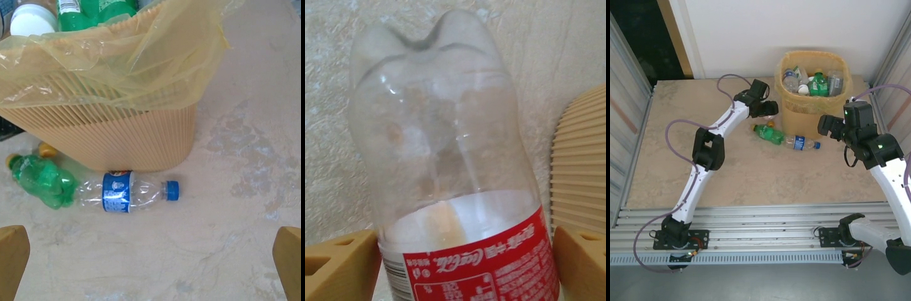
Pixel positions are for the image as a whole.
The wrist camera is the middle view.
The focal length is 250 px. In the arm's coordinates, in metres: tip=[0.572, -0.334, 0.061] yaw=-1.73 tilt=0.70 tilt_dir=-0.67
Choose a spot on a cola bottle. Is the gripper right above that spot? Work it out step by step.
Cola bottle: at (446, 157)
Spot straight below the gripper: (465, 237)
Error right in the image ≈ -0.002 m
Error up in the image ≈ 0.032 m
Image right, in the arm's axes = (cos(yaw), sin(yaw)) = (cos(-1.73), sin(-1.73)) = (-0.159, -0.987)
Image up, in the arm's axes = (-sin(yaw), cos(yaw)) = (0.987, -0.159)
Move = error right × image right + error up × image up = -0.002 × (-0.159, -0.987) + 0.032 × (0.987, -0.159) = (0.032, -0.003) m
New position = tip + move = (0.572, -0.334) + (0.032, -0.003) = (0.604, -0.337) m
Distance to move = √(0.032² + (-0.003)²) = 0.032 m
Lined up (within 0.02 m)? 0.032 ≥ 0.02, so no
